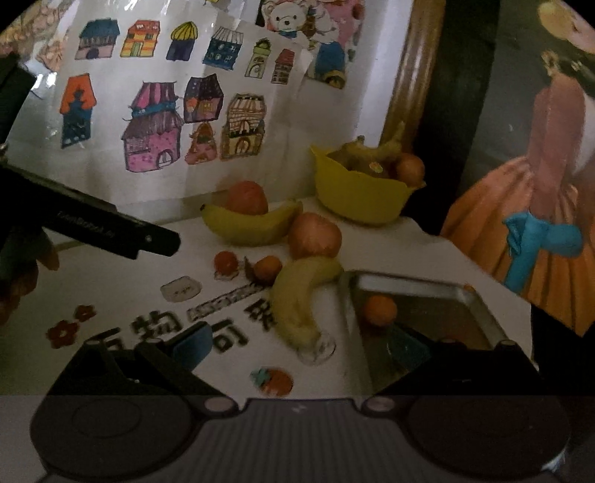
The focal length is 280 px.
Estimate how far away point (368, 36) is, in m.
0.45
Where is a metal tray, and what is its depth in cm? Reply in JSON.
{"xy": [437, 309], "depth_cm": 30.7}
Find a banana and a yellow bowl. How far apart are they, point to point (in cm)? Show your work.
Banana: at (296, 281), depth ~ 25.9 cm
Yellow bowl: at (354, 195), depth ~ 43.6 cm
Offset across the image ~ 15.4 cm
Depth offset = 43.6 - 25.9 = 17.7 cm
Distance = sqrt(offset across the image**2 + depth offset**2) = sqrt(15.4**2 + 17.7**2) = 23.5 cm
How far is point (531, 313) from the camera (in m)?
0.35
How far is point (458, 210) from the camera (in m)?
0.68
